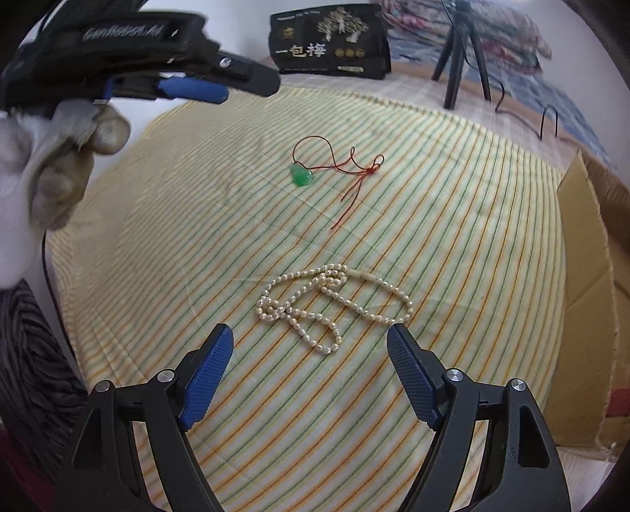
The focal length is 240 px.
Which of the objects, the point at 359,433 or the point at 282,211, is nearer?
the point at 359,433

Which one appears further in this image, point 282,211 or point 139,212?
point 139,212

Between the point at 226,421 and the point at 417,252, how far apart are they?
0.16 meters

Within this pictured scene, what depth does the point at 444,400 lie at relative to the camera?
0.06 m

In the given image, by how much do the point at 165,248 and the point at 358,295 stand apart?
0.558 feet

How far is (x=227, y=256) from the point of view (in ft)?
0.57

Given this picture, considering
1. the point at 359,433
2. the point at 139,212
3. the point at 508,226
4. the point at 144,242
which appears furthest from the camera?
the point at 139,212

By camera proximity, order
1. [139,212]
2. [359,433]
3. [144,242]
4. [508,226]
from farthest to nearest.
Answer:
[139,212] > [144,242] > [508,226] > [359,433]

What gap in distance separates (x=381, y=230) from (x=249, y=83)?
0.12m

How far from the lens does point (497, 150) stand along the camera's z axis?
186mm

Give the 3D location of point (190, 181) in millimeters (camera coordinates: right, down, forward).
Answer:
(-131, -89, 233)

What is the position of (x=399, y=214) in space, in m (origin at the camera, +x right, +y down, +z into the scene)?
(0.064, -0.034, 0.164)

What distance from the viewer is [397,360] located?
0.325ft

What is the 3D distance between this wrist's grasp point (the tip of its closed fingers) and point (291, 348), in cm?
1.8

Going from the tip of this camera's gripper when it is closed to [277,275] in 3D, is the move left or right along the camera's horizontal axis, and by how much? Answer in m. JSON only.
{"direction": "left", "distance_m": 0.023}

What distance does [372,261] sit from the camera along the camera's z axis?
15.0 cm

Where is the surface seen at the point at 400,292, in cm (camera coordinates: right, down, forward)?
(5.3, 1.8, 13.5)

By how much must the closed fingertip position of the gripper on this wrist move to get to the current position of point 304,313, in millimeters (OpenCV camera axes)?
(-4, -7, 8)

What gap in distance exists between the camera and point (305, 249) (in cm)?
16.3

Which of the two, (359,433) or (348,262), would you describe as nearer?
(359,433)

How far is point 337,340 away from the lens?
0.13 metres

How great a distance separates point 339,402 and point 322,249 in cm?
9.6

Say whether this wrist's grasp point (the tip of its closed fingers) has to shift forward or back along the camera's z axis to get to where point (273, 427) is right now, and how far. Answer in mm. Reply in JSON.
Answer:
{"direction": "back", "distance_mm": 19}

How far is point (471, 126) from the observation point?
207 mm

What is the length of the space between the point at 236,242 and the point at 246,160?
105 millimetres

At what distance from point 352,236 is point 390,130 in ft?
0.49

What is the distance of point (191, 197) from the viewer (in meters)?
0.22
